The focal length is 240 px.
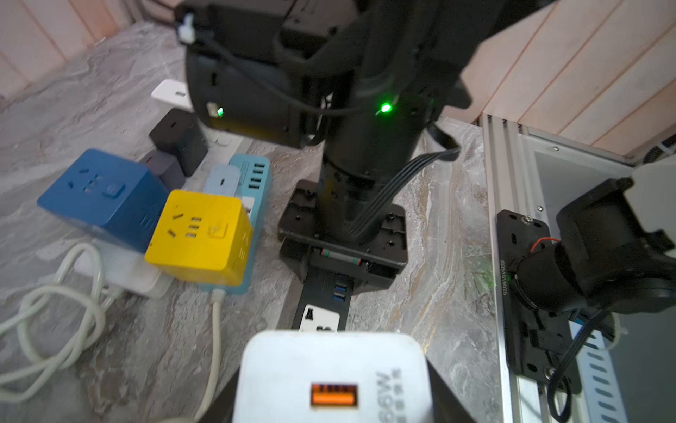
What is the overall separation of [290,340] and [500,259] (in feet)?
1.104

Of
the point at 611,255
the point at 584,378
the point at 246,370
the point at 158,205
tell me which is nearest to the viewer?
the point at 246,370

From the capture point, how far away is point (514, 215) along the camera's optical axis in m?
0.336

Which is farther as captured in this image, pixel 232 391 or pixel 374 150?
pixel 374 150

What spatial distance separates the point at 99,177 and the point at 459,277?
0.377 meters

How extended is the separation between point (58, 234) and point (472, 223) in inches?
19.77

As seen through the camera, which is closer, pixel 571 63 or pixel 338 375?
pixel 338 375

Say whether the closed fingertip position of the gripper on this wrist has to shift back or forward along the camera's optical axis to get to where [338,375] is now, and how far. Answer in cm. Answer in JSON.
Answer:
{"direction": "back", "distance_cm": 3.3}

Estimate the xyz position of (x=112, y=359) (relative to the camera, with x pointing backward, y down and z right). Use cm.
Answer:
(-21.3, 12.1, -19.8)

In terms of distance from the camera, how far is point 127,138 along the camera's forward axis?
1.081 ft

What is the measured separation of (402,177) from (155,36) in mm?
572

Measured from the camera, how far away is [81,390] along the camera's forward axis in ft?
0.657

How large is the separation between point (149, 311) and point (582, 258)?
0.397m

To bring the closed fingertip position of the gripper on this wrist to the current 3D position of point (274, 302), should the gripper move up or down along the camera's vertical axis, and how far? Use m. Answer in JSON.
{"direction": "down", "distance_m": 0.036}

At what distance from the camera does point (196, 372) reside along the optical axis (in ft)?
0.707

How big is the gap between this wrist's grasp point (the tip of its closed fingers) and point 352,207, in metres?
0.080

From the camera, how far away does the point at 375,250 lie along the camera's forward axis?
17.9cm

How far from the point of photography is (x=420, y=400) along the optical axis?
0.061 metres

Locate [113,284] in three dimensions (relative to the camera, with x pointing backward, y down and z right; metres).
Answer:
(-0.219, 0.059, -0.202)

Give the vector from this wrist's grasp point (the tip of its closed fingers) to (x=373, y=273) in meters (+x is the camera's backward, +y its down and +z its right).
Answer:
(-0.093, -0.008, 0.033)

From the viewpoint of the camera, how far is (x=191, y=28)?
0.305ft

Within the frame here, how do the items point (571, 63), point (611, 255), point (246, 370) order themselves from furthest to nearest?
point (571, 63) > point (611, 255) > point (246, 370)

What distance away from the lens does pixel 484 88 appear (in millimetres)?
431

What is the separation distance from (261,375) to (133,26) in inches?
25.83

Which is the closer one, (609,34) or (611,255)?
(611,255)

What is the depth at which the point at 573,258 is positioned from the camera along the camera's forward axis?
0.682 ft

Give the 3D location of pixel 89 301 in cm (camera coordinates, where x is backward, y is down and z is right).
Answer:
(-20.1, 6.8, -20.7)
